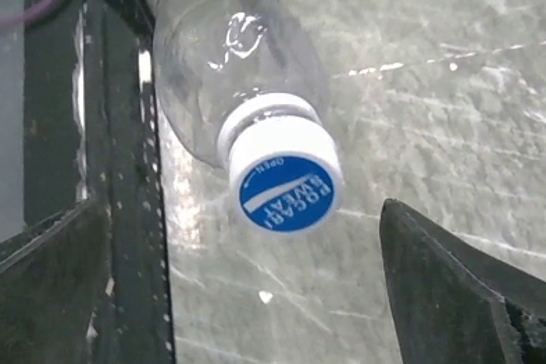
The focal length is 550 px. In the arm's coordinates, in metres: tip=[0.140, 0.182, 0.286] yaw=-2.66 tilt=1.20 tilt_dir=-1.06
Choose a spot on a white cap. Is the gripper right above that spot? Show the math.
White cap: at (285, 175)
Where the gripper would land: (240, 213)
Offset right in the picture ≈ 0.014 m
Offset up in the picture ≈ 0.006 m
Picture right, in the arm's axes = (cos(yaw), sin(yaw)) = (cos(-2.66), sin(-2.66)) = (-0.886, -0.463)
Picture up, in the arm's axes = (-sin(yaw), cos(yaw)) = (0.463, -0.886)
Move = offset right × picture right + offset up × picture up = 0.014 × (-0.886, -0.463) + 0.006 × (0.463, -0.886) = (-0.010, -0.012) m
New position = tip + move = (0.140, 0.182) + (-0.010, -0.012) = (0.130, 0.170) m
Distance to move = √((-0.010)² + (-0.012)²) = 0.016 m
Lined up (within 0.02 m)? 0.016 < 0.02, so yes
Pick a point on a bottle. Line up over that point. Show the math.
Bottle: at (239, 71)
Where the gripper would land: (240, 213)
Offset right in the picture ≈ -0.001 m
Offset up in the picture ≈ 0.043 m
Picture right, in the arm's axes = (cos(yaw), sin(yaw)) = (cos(-2.66), sin(-2.66)) = (-0.886, -0.463)
Picture up, in the arm's axes = (-sin(yaw), cos(yaw)) = (0.463, -0.886)
Move = offset right × picture right + offset up × picture up = -0.001 × (-0.886, -0.463) + 0.043 × (0.463, -0.886) = (0.021, -0.038) m
New position = tip + move = (0.140, 0.182) + (0.021, -0.038) = (0.161, 0.144) m
Distance to move = √(0.021² + (-0.038)²) = 0.043 m
Lined up already (within 0.02 m)? 0.043 ≥ 0.02, so no
